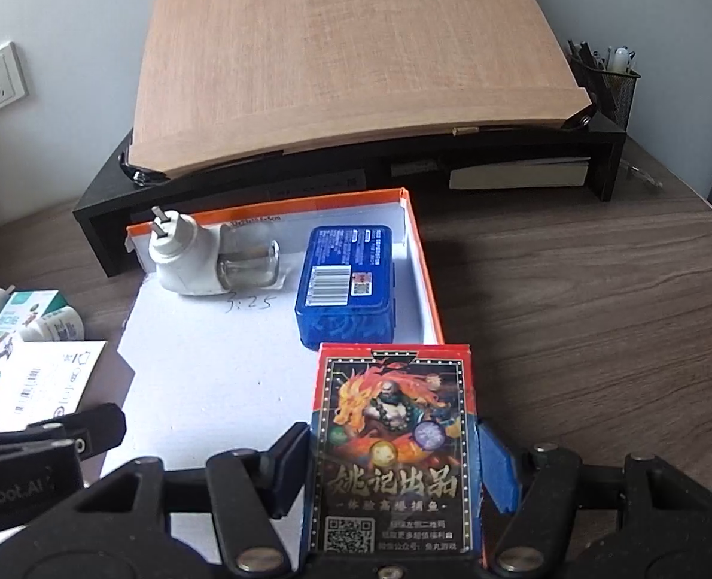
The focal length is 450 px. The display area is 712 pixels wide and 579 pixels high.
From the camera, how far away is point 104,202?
0.319 m

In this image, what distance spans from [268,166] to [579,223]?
265 mm

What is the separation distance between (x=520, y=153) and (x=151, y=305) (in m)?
0.335

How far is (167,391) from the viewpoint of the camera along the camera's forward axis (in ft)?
0.869

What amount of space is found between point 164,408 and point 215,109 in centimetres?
23.0

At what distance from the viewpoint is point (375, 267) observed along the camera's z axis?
0.916 feet

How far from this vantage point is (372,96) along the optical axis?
1.041ft

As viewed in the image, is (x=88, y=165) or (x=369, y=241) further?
(x=88, y=165)

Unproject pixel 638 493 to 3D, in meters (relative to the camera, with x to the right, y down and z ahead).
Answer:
(0.052, 0.037, 0.064)

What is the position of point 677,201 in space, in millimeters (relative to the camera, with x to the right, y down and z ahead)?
(334, -100, 375)

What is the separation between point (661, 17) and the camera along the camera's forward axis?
1.411ft

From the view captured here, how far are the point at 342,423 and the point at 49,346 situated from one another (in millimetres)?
149

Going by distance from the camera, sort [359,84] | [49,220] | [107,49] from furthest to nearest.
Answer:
[49,220] → [107,49] → [359,84]

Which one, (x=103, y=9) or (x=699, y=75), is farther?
(x=699, y=75)

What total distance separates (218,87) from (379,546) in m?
0.351

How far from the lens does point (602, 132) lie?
12.91 inches

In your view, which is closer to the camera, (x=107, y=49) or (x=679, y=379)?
(x=679, y=379)

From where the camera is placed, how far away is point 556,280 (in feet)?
1.004

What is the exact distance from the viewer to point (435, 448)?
12.5 cm

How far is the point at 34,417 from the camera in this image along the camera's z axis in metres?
0.148

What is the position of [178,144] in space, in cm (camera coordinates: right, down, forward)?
(-13.5, -11.1, 30.8)

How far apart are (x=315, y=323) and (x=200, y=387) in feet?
0.279

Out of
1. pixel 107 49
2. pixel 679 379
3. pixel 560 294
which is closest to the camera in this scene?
pixel 679 379
